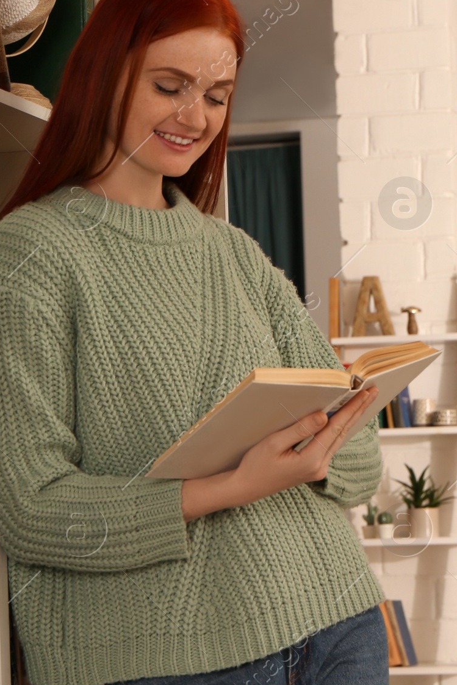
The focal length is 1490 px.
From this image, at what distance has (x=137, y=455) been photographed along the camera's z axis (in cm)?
152

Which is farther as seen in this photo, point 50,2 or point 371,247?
point 371,247

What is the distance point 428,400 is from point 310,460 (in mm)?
2957

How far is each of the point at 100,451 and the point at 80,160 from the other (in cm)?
33

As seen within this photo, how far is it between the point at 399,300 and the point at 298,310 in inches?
108

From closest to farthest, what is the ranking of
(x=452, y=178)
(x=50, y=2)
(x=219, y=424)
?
(x=219, y=424) → (x=50, y=2) → (x=452, y=178)

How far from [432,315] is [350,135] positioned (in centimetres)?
60

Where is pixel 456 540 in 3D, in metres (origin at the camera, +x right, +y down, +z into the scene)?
(0.65, 0.56, 4.19)

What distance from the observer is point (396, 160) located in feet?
14.6

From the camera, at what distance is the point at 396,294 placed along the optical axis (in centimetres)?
444

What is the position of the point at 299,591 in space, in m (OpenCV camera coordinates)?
(0.07, 0.25, 1.50)

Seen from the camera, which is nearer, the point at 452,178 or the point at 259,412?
the point at 259,412

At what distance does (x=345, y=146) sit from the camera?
4468 mm

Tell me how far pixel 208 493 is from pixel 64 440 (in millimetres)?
157

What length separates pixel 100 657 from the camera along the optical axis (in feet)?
4.89

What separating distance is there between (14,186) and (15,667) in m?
0.67

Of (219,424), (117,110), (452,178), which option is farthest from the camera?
(452,178)

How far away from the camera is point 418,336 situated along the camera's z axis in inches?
170

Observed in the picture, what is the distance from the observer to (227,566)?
1.50 metres

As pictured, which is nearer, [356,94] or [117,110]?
[117,110]

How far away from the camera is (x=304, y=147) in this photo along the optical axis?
8289mm

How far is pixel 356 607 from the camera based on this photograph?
5.04 feet

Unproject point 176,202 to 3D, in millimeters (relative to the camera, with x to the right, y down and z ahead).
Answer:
(-61, -164, 1741)
